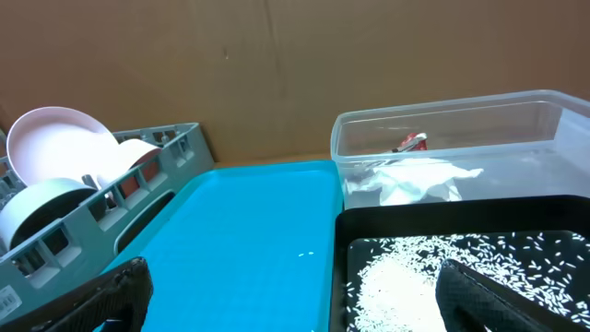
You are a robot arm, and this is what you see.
To grasp the black tray at <461, 214>, the jaws have to slide right.
Projected onto the approach axis, the distance from the fingertips to the black tray at <461, 214> comes to 214 mm.
